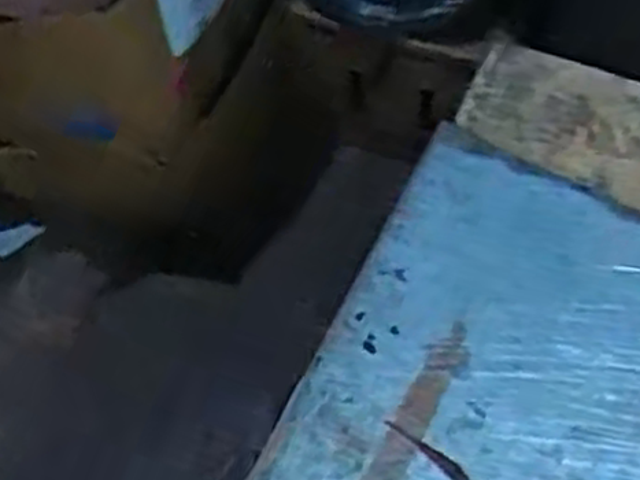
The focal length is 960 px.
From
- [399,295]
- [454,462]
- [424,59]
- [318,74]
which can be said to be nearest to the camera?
[454,462]

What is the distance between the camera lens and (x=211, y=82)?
1755 mm

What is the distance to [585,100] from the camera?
52.3 centimetres

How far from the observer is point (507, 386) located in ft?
1.447

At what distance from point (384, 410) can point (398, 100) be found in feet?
3.515

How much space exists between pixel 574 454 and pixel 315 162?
1.233m

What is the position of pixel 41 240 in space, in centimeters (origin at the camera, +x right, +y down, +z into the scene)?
(-44.9, 0.1, 152.4)

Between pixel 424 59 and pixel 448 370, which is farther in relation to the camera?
pixel 424 59

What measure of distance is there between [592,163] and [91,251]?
1.173 metres

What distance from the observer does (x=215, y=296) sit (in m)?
1.568

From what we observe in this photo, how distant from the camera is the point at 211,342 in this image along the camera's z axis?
4.974 ft

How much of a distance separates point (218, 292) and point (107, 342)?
0.199 m

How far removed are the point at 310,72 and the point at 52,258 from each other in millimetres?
506

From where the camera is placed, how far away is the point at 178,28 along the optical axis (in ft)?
4.006

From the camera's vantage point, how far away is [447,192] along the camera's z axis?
1.611 feet

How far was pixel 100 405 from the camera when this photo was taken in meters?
1.503

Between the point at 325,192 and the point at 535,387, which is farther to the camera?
the point at 325,192

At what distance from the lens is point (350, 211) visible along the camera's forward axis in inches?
64.36

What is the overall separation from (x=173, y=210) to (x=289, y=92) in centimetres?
29.3

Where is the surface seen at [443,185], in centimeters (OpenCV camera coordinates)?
(6.2, -2.7, 49.2)

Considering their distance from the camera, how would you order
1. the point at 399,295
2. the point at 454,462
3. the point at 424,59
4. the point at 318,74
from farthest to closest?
the point at 318,74
the point at 424,59
the point at 399,295
the point at 454,462

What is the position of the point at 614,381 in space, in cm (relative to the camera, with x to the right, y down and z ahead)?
(13.4, 6.5, 44.1)

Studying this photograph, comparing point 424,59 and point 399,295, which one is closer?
point 399,295
